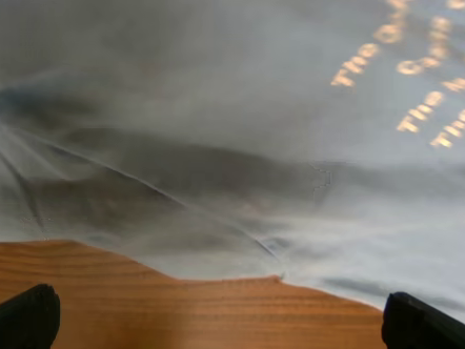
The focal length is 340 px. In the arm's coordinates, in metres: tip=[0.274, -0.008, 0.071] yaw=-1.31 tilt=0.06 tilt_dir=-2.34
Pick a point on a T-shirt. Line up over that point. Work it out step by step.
T-shirt: pixel (302, 137)
Going straight down, the gripper lands at: (216, 171)
Gap right in the picture ≈ 0.040 m
Gap up in the picture ≈ 0.018 m
Picture right, in the arm's axes = (cos(yaw), sin(yaw)) = (cos(-1.31), sin(-1.31)) = (0.258, -0.966)
Picture up, in the arm's axes = (-sin(yaw), cos(yaw)) = (0.966, 0.258)
Move = gap right × picture right + gap up × picture up = 0.040 × (0.258, -0.966) + 0.018 × (0.966, 0.258) = (0.028, -0.034) m
New position = tip + move = (0.274, -0.008) + (0.028, -0.034) = (0.302, -0.042) m
Distance to move = √(0.028² + (-0.034)²) = 0.044 m
Lined up to begin with (within 0.02 m)? 0.044 ≥ 0.02, so no
